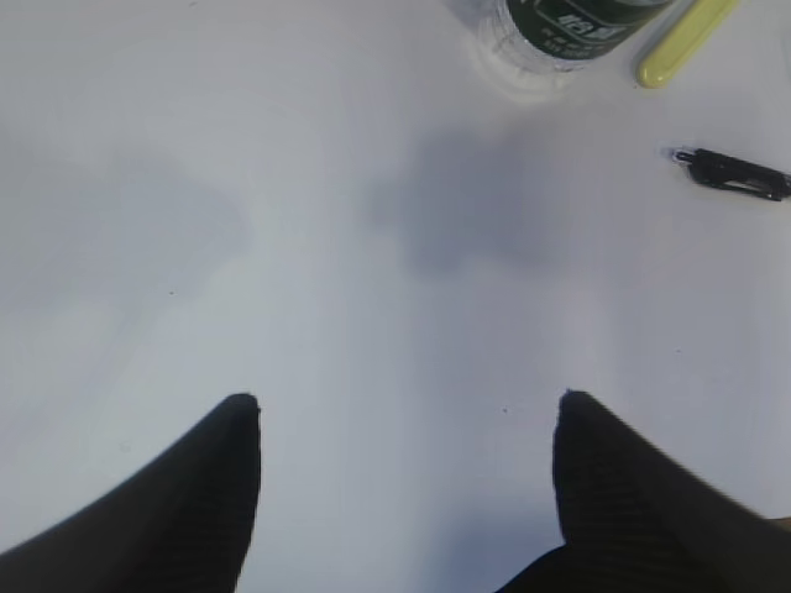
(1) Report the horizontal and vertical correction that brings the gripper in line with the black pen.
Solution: Translate 14.6 cm to the right and 1.6 cm up.
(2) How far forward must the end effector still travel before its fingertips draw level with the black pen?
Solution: About 18.8 cm along the axis.
